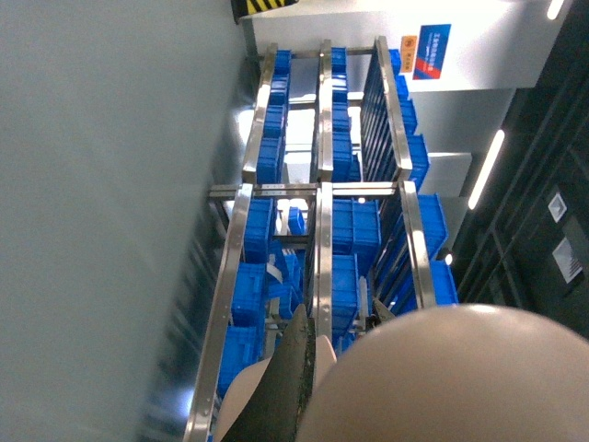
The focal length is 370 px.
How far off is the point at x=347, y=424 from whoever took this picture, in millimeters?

Somewhere near 65 millimeters.

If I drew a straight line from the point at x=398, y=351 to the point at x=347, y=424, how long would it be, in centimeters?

Best guess: 1.6 centimeters.

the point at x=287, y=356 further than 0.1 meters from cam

No

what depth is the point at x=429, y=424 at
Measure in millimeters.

I'd say 60 millimeters.

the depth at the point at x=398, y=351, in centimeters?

Somewhere near 7.1 centimeters.

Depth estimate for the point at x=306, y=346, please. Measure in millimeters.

Its depth is about 89 millimeters.

